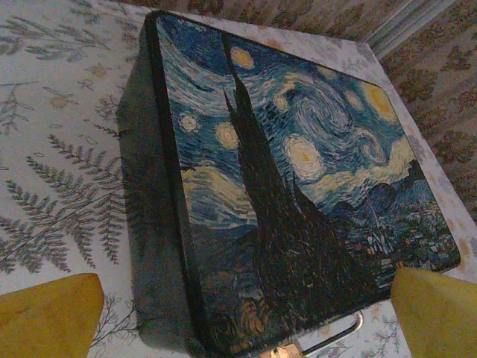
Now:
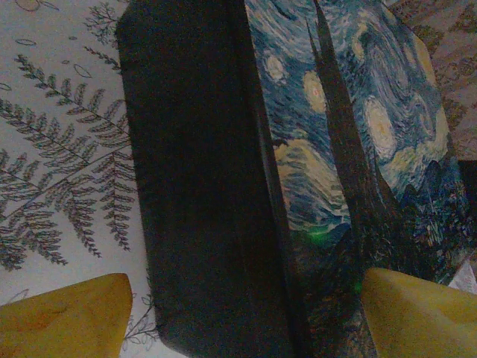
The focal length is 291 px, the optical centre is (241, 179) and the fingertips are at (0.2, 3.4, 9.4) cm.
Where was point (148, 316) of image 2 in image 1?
[131, 317]
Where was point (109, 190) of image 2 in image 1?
[105, 220]
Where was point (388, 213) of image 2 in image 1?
[309, 222]
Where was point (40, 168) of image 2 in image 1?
[57, 205]
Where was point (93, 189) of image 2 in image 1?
[93, 219]
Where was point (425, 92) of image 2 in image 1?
[376, 127]
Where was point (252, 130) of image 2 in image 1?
[166, 162]
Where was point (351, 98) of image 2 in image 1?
[268, 137]
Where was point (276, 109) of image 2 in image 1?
[186, 148]
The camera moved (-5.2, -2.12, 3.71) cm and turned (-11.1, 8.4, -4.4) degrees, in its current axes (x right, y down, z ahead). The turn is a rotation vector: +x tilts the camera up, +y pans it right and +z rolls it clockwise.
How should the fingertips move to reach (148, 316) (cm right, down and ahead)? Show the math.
Match in image 1: (131, 317)
Lens distortion: small
Without the rotation = (131, 317) rotated by (11.1, -8.4, 4.4) degrees = (80, 250)
Disparity in x = 80 − 148 = -68 px
Pixels from centre = 80 − 241 = -161 px
Depth = (focal length × move right − pixels from centre × move ahead) / disparity = (291 × (-5.2) − (-161) × 3.71) / (-68) = (-1513.2 − (-597.31)) / (-68) = -915.89 / (-68) = 13.5 cm
Right of the camera = (x − centre x) × depth / focal length = (148 − 241) × 13.5 / 291 = -4.3 cm
Down from the camera = (y − centre y) × depth / focal length = (316 − 179) × 13.5 / 291 = 6.4 cm
From the fingertips = (right, down, depth) − fingertips = (-4.3, 6.4, 13.5) − (0.2, 3.4, 9.4) = (-4.5, 3.0, 4.1) cm
Between the fingers? no
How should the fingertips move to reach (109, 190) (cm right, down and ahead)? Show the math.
Match in image 1: (105, 220)
Lens distortion: small
Without the rotation = (105, 220) rotated by (11.1, -8.4, 4.4) degrees = (49, 151)
Disparity in x = 49 − 109 = -60 px
Pixels from centre = 49 − 241 = -192 px
Depth = (focal length × move right − pixels from centre × move ahead) / disparity = (291 × (-5.2) − (-192) × 3.71) / (-60) = (-1513.2 − (-712.32)) / (-60) = -800.88 / (-60) = 13.3 cm
Right of the camera = (x − centre x) × depth / focal length = (109 − 241) × 13.3 / 291 = -6.0 cm
Down from the camera = (y − centre y) × depth / focal length = (190 − 179) × 13.3 / 291 = 0.5 cm
From the fingertips = (right, down, depth) − fingertips = (-6.0, 0.5, 13.3) − (0.2, 3.4, 9.4) = (-6.2, -2.9, 3.9) cm
Between the fingers? no
